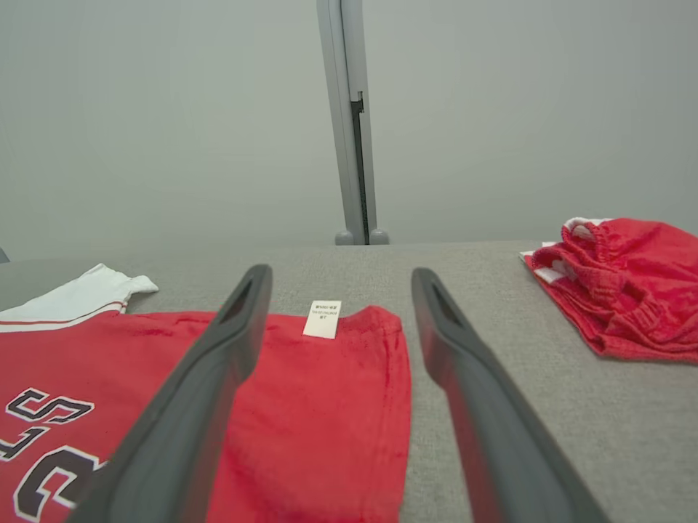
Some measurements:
Depth of the surface at column 209, row 280 from the viewer, in cm? No need to be exact.
39
Depth of the hem located at column 398, row 408 from the viewer, in cm? No need to be exact.
22
Depth of the surface at column 634, row 439 from the viewer, in cm? No need to be exact.
19
Depth of the surface at column 574, row 311 from the viewer, in cm? No need to be exact.
28
